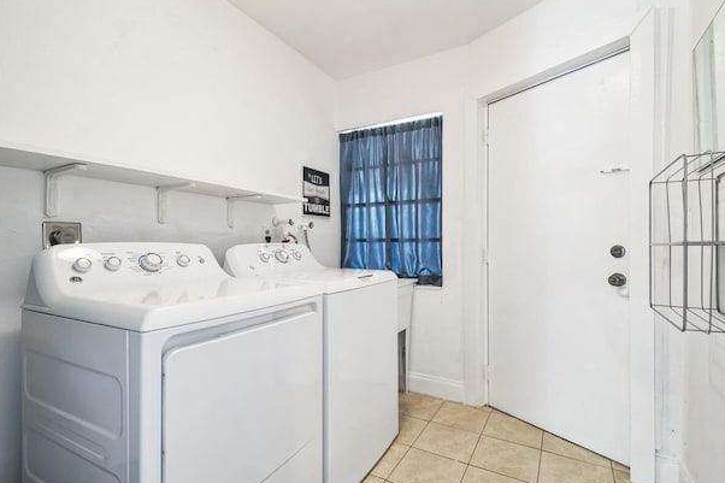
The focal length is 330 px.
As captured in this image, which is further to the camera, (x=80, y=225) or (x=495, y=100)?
(x=495, y=100)

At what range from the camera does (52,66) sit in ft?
4.12

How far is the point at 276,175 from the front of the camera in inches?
88.6

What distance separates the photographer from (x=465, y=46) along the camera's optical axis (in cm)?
235

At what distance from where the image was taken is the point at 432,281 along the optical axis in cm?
248

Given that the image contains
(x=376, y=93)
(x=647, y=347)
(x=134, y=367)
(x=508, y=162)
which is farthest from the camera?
(x=376, y=93)

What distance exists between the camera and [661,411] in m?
1.53

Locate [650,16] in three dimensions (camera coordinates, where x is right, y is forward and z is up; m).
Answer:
(1.30, 1.51, 1.01)

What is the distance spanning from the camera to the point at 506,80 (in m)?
2.08

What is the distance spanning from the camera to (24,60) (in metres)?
1.19

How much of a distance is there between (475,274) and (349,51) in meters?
1.83

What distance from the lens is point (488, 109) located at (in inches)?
91.0

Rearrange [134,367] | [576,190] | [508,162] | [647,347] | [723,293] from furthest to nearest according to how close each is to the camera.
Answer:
[508,162], [576,190], [647,347], [723,293], [134,367]

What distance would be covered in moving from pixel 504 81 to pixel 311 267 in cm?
168

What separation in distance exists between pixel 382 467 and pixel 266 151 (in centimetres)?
194

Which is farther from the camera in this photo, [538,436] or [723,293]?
[538,436]

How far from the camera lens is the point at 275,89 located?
225 cm

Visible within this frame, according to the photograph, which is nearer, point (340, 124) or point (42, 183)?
point (42, 183)

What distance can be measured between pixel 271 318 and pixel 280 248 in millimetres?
869

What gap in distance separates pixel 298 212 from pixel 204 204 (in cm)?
74

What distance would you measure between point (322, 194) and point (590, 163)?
1.76m

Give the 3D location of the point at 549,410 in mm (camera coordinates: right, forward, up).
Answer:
(1099, 1953, -991)

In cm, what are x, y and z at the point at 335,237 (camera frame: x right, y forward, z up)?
(-23, 280, 3)
